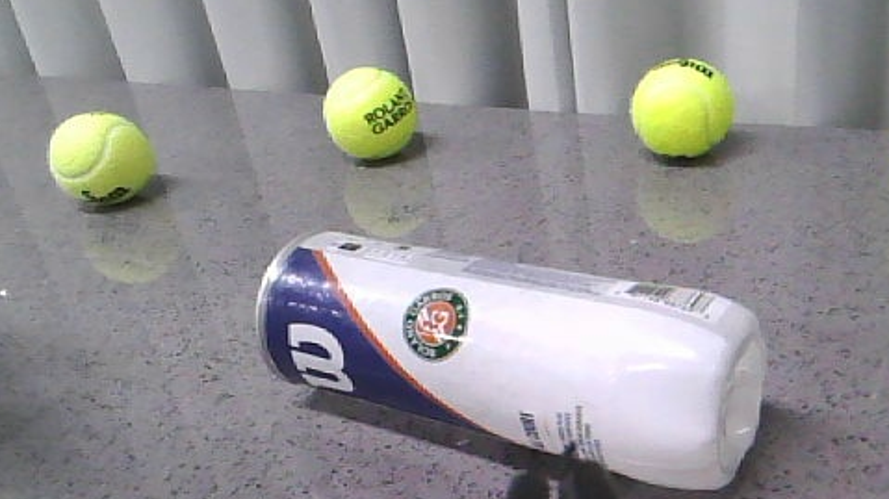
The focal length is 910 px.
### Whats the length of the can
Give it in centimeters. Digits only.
21.2

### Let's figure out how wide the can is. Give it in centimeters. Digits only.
6.7

